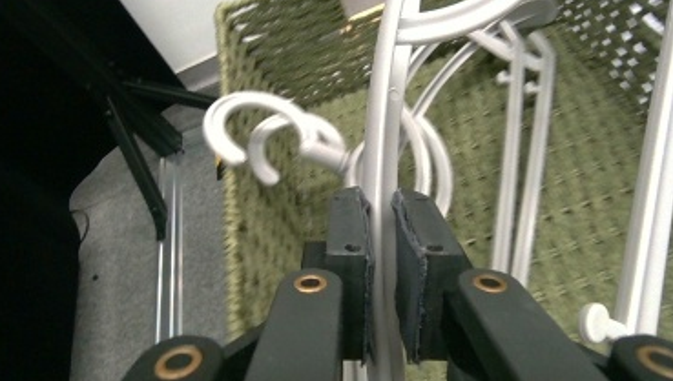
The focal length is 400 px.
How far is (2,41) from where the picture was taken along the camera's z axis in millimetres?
896

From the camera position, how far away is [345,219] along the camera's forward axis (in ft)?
0.29

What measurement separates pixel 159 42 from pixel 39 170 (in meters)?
0.55

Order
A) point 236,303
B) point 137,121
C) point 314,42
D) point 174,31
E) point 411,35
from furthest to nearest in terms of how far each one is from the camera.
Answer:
1. point 174,31
2. point 137,121
3. point 314,42
4. point 236,303
5. point 411,35

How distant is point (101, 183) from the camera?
1.32 metres

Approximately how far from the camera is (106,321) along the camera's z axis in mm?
1035

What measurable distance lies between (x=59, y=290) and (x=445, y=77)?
1.15 m

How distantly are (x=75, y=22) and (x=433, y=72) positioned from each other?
103.0 cm

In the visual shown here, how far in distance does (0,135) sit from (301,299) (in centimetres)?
123.0

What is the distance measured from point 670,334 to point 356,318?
8.67 inches

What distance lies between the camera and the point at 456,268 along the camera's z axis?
7.7 cm

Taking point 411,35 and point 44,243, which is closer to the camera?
point 411,35

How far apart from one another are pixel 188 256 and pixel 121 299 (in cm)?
21.4

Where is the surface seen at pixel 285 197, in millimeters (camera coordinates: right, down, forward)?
(-37, 5, 290)

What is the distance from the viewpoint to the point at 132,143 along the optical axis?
1129 millimetres

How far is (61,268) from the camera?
106.5 centimetres

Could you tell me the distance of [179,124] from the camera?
138.7 centimetres

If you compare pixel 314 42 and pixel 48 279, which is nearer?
pixel 314 42

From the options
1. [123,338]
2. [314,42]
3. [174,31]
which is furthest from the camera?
[174,31]

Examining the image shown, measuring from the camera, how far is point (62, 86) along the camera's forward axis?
3.416ft

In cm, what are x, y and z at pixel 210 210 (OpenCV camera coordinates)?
(-36.2, 5.8, 114.0)

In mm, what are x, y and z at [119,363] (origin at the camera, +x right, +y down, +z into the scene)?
(-533, 426, 960)

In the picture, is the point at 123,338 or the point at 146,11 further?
the point at 146,11
